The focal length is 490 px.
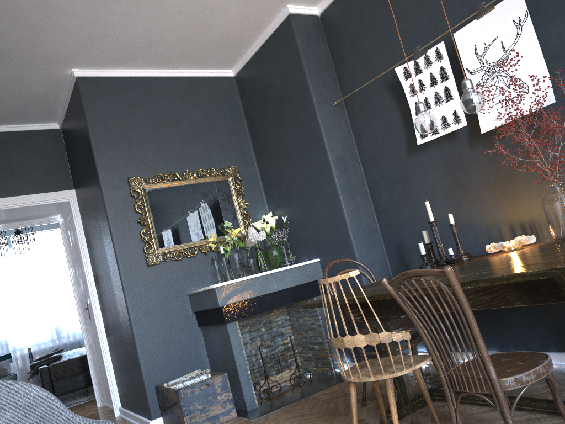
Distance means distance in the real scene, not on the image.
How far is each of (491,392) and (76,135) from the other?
4065 millimetres

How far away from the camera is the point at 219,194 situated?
14.8 feet

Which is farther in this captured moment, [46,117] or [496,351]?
[46,117]

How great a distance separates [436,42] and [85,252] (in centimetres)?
372

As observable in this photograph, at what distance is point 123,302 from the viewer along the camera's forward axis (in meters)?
3.98

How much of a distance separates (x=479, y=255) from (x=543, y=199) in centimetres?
61

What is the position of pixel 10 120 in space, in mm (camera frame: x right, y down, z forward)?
(-2619, -955, 4715)

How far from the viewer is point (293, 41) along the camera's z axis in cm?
400

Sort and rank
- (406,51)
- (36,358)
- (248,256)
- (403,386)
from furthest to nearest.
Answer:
1. (36,358)
2. (248,256)
3. (406,51)
4. (403,386)

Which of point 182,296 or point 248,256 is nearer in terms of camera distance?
point 182,296

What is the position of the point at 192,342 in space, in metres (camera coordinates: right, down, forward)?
(-0.76, 1.03, 4.10)

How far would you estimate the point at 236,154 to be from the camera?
4723 mm

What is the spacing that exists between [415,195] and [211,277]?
6.20 ft

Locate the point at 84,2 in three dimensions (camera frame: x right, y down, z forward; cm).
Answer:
(-132, -145, 328)

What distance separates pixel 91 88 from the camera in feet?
13.6

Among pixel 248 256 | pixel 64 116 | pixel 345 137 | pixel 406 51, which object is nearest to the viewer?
pixel 406 51

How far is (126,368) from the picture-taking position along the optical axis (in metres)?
4.26

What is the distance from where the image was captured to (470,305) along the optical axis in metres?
2.10

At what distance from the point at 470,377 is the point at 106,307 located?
12.2 ft

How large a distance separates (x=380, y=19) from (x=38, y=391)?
10.5ft

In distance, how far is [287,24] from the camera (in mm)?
4033

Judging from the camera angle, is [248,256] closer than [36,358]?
Yes

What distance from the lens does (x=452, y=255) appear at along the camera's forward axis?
2.88 m
